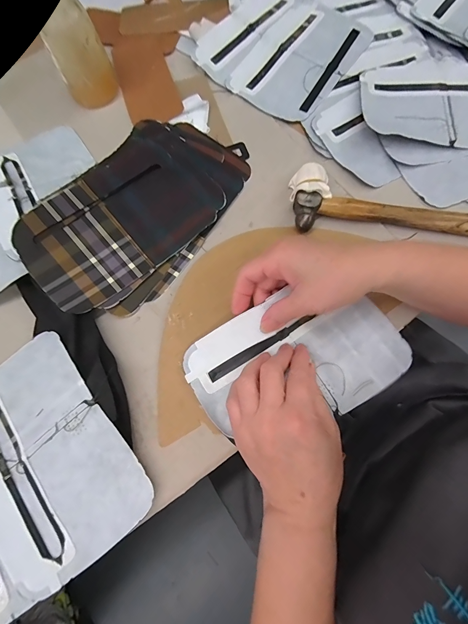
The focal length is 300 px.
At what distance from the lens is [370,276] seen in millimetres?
231

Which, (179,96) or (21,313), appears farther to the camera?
(179,96)

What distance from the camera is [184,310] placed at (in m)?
0.315

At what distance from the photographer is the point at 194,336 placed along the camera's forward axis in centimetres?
30.4

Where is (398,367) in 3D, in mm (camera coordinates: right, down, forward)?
(154, 52, 285)

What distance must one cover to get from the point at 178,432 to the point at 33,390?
0.468ft

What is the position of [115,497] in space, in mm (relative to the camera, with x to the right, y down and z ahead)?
(-101, 157, 258)

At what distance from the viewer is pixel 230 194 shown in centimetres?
35.9

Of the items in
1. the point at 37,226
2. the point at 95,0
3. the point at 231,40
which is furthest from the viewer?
the point at 95,0

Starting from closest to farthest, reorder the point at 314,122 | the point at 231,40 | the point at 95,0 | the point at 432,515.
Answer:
1. the point at 432,515
2. the point at 314,122
3. the point at 231,40
4. the point at 95,0

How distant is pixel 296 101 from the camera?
390mm

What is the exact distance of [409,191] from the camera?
1.153 feet

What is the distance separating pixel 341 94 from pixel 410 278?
0.963ft

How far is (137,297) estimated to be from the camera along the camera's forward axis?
1.054ft

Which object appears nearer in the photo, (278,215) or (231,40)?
(278,215)

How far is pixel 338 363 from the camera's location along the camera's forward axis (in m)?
0.291

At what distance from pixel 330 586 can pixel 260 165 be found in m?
0.408

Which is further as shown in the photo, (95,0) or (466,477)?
(95,0)

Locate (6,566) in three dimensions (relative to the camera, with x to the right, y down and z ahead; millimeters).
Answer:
(-186, 208, 249)

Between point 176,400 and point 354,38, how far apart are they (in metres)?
0.525

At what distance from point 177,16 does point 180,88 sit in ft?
0.468

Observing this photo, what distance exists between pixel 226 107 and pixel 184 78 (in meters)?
0.077

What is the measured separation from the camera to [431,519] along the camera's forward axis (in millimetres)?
214
